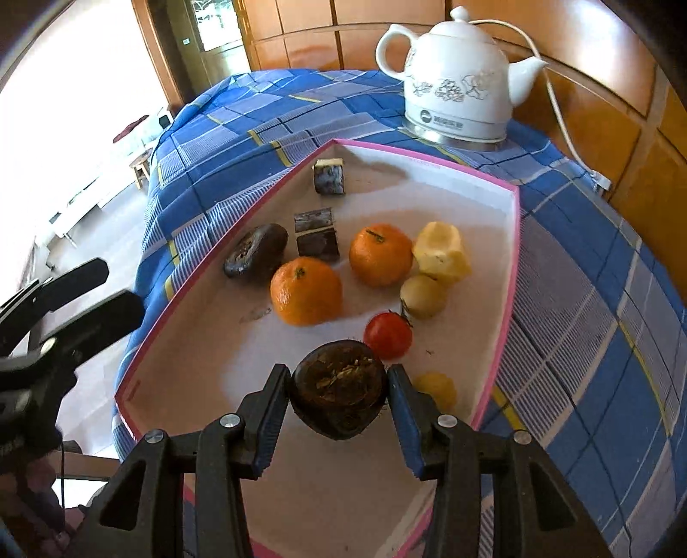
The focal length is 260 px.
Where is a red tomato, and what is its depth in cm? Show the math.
Position in the image: (387, 335)
Opposite edges: (372, 317), (406, 352)
Span in pixels = √((406 - 372)² + (352 - 317)²) = 49 px
Actual span ≈ 2.6 cm
Depth = focal length · actual span / span in pixels = 260 · 2.6 / 49 = 13.8 cm
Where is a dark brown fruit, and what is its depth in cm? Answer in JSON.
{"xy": [339, 395], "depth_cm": 10.4}
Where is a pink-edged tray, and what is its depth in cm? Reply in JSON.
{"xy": [513, 241], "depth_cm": 14.9}
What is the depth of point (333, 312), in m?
0.151
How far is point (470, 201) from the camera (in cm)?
20.5
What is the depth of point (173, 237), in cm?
23.6
